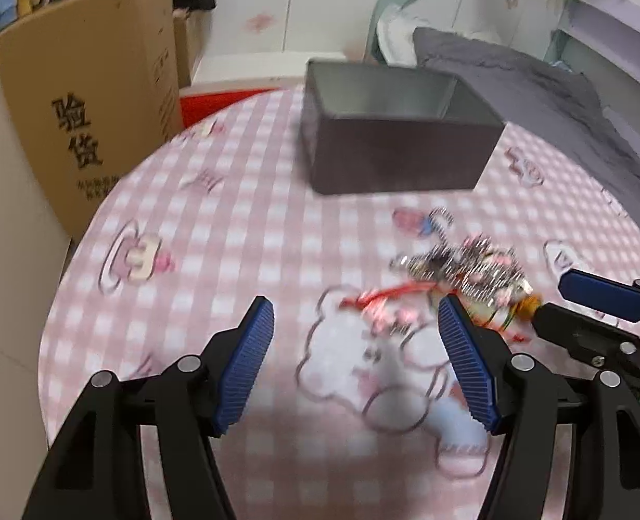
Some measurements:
In this image, the depth of the surface at 312,30 is roughly 111.6 centimeters.
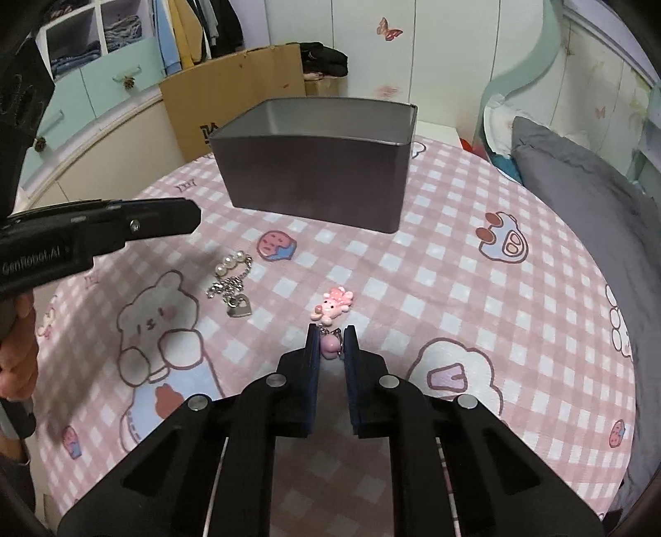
In this image, the depth of the surface at 446,152 is roughly 24.3 centimeters.
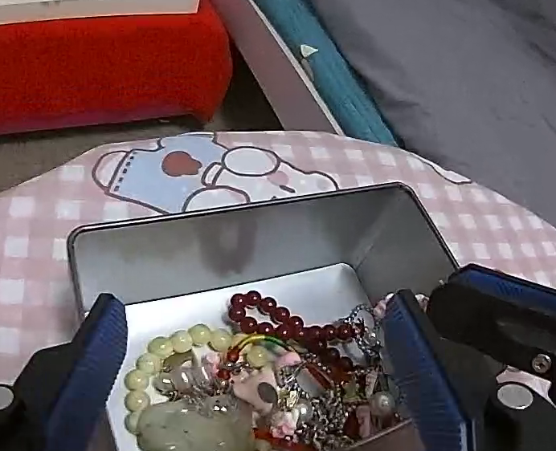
In this image, the depth of the surface at 506,388 is roughly 8.0 centimeters.
